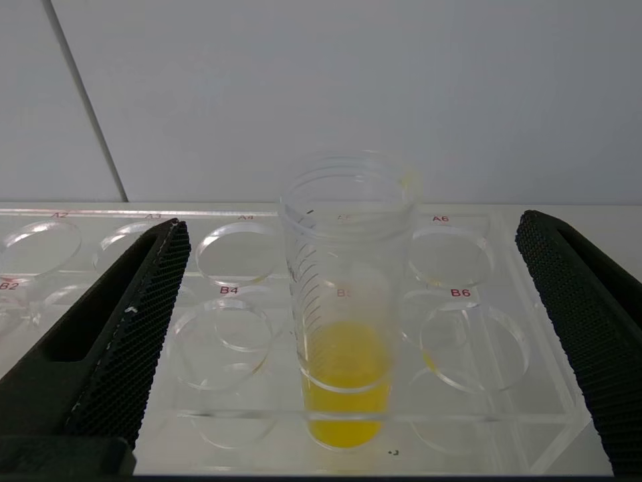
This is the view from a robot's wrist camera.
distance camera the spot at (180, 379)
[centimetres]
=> About 18.6 centimetres from the camera.
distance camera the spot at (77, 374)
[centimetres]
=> About 7.2 centimetres from the camera.
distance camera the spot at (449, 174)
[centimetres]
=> About 27.2 centimetres from the camera.
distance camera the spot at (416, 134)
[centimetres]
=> About 25.4 centimetres from the camera.
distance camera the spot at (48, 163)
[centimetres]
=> About 27.2 centimetres from the camera.
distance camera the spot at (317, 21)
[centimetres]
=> About 21.3 centimetres from the camera.
